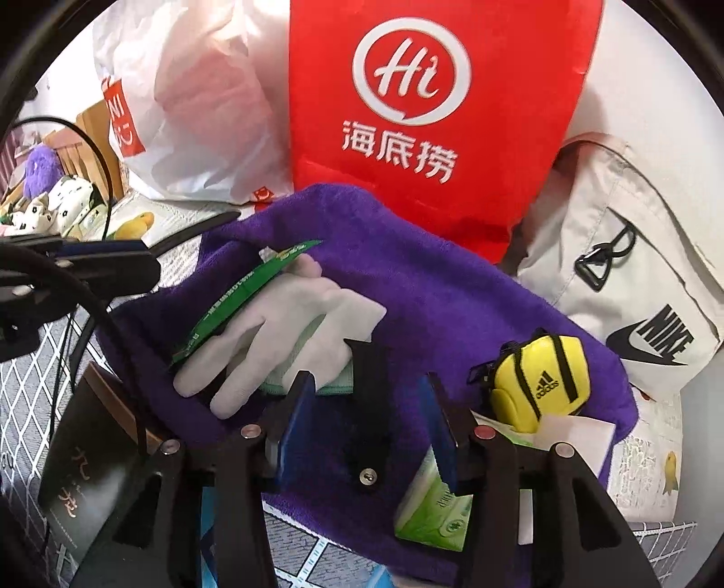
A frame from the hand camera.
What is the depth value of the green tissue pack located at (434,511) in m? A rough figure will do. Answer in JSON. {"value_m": 0.11}
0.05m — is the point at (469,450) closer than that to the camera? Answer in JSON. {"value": false}
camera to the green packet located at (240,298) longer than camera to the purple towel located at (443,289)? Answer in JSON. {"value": false}
